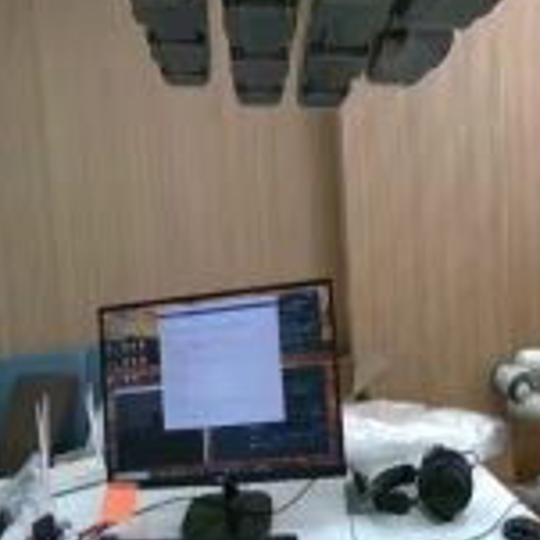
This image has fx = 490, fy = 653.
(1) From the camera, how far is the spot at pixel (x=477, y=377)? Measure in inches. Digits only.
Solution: 102.3
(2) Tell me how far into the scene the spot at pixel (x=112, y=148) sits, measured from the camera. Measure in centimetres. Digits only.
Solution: 258.9
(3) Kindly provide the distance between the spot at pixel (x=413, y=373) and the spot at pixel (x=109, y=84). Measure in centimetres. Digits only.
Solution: 195.9
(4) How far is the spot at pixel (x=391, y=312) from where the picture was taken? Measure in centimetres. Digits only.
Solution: 253.3
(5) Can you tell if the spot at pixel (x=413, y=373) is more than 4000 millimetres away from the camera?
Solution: no
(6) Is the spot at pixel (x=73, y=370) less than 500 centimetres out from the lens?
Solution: yes
